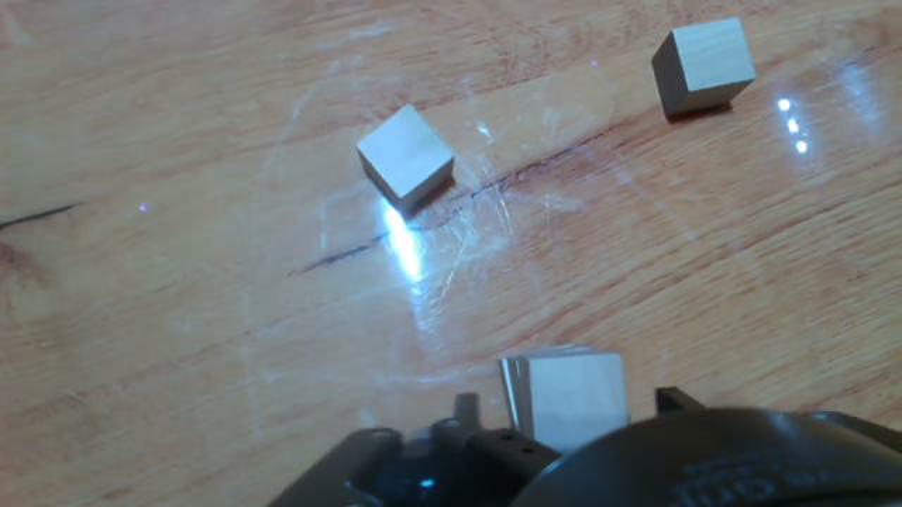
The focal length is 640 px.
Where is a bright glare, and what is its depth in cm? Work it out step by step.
Location: (405, 245)
Opposite edges: (385, 205), (421, 277)
Size in pixels = sqrt((421 - 385)**2 + (277 - 205)**2) = 80 px
Actual size ~ 3.7 cm
Depth = focal length * actual size / size in pixels = 640 * 3.7 / 80 = 29.6 cm
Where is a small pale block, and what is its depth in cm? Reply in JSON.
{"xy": [702, 65], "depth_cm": 27.4}
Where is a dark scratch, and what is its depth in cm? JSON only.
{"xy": [61, 210], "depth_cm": 28.9}
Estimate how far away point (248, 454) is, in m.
0.278
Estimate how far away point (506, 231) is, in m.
0.293
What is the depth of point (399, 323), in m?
0.287
